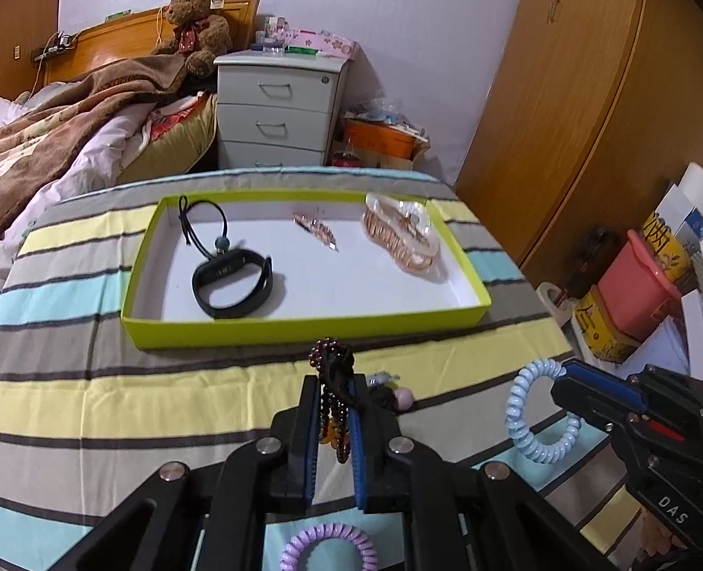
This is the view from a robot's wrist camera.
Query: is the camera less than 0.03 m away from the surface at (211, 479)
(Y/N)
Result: N
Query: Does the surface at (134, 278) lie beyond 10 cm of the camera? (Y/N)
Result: Y
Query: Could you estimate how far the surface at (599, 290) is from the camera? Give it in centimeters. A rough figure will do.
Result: 69 cm
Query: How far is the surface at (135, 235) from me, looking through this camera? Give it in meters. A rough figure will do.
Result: 0.26 m
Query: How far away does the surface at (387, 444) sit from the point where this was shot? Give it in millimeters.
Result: 78 mm
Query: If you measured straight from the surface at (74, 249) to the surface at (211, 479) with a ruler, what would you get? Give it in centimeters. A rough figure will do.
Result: 31 cm
